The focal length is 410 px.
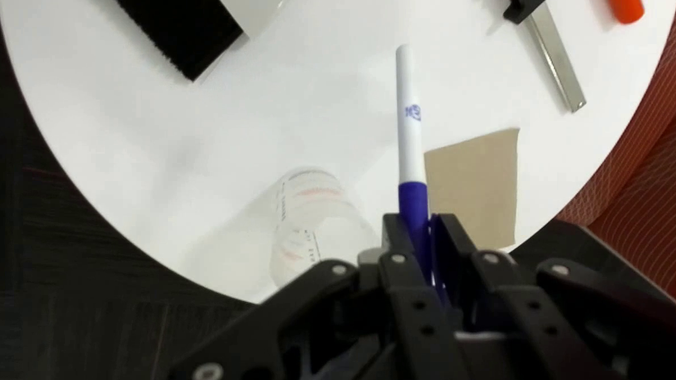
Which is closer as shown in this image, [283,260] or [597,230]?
[283,260]

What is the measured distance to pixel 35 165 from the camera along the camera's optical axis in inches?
40.80

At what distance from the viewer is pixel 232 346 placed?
90 mm

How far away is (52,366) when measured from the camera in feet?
4.413

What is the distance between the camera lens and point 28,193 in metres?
1.065

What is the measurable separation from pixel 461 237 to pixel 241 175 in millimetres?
290

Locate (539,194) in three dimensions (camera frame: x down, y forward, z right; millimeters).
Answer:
(6, 498, 244)

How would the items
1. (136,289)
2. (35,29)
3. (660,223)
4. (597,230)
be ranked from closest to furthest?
(35,29) → (660,223) → (597,230) → (136,289)

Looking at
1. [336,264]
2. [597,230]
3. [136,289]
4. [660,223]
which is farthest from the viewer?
[136,289]

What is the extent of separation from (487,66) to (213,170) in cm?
27.9

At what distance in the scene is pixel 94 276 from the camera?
4.001 ft

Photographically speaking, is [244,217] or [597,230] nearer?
[244,217]

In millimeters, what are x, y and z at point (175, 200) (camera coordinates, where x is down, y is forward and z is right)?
(10, 396, -155)

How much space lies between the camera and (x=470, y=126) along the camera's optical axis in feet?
1.409

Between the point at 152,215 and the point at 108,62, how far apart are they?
0.142m

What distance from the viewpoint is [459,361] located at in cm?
7.6

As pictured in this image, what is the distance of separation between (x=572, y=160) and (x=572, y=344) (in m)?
0.466

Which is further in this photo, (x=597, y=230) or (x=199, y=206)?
(x=597, y=230)

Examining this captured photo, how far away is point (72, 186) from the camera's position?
108.1cm

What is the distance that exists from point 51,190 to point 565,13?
3.870 ft

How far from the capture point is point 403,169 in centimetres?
17.4

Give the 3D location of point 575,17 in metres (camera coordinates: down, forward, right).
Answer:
(-0.165, 0.397, 0.227)

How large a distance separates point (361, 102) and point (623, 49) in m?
0.283
